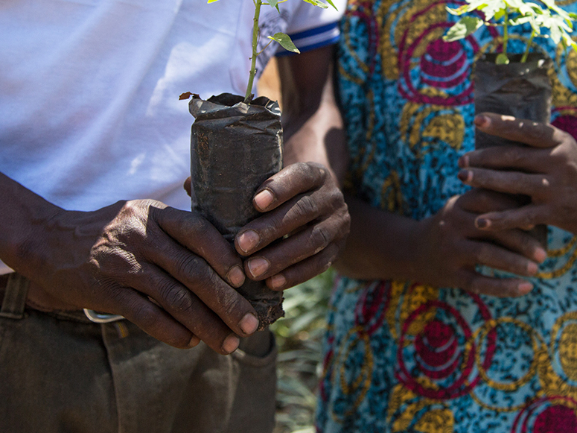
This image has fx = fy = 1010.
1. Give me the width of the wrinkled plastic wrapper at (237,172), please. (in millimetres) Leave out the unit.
77
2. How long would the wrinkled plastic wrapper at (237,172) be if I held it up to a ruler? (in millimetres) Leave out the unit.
201
